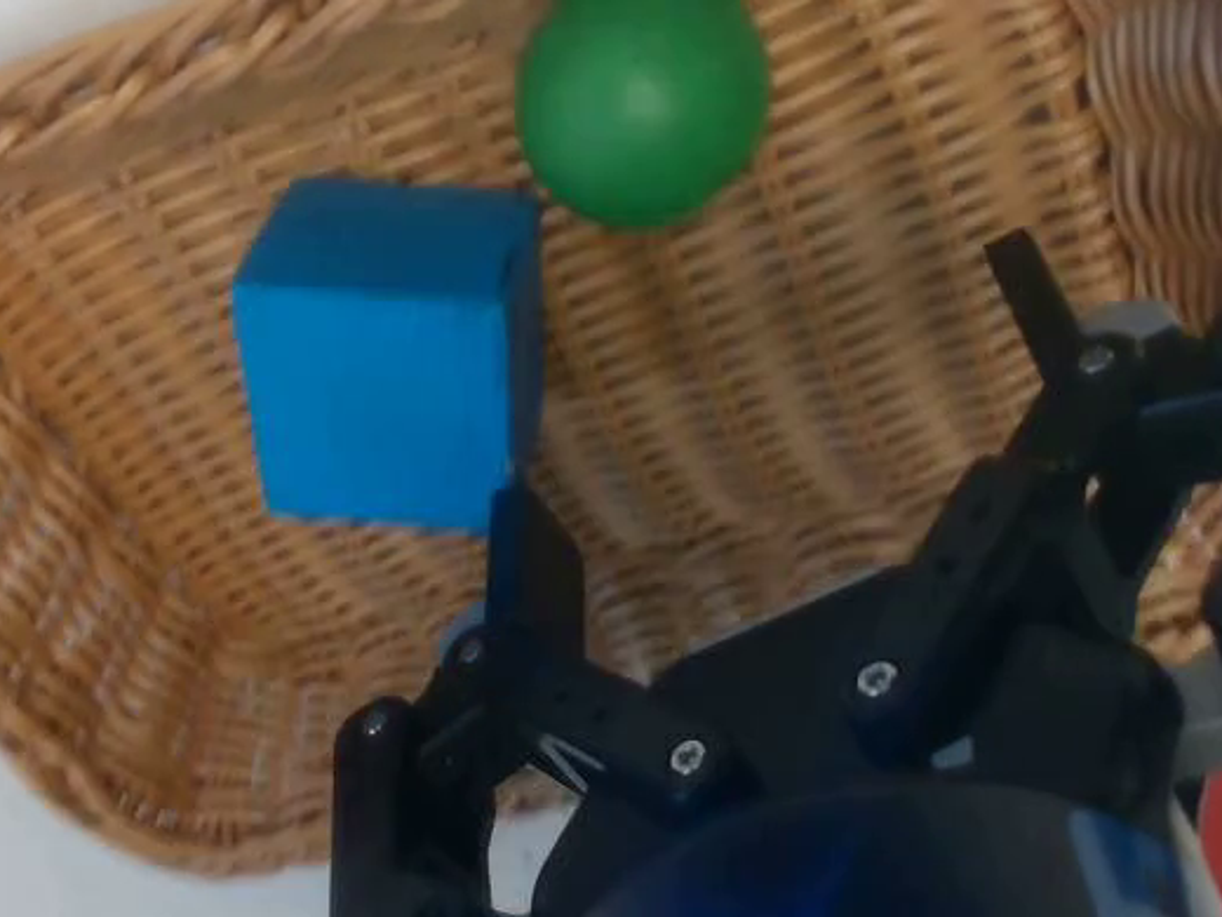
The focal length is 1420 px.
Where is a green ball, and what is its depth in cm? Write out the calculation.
Position in the image: (640, 92)
Edges: (518, 114), (764, 114)
Size in pixels = 764 − 518 = 246 px
Physical size ≈ 4.2 cm
Depth = focal length × physical size / size in pixels = 1420 × 4.2 / 246 = 24.2 cm
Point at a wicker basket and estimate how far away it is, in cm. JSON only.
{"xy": [781, 370], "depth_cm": 31.5}
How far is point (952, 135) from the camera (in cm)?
28.1
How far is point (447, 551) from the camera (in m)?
0.36
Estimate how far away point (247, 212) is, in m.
0.30
